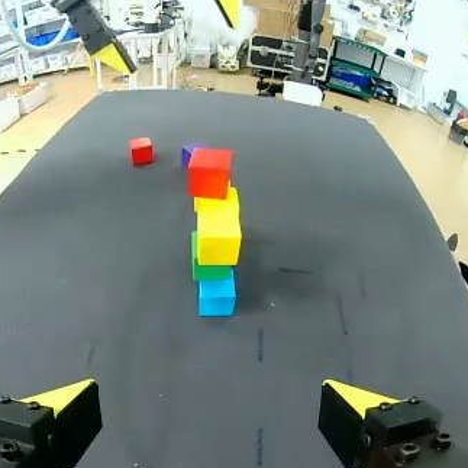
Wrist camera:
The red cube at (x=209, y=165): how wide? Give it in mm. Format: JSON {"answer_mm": 30}
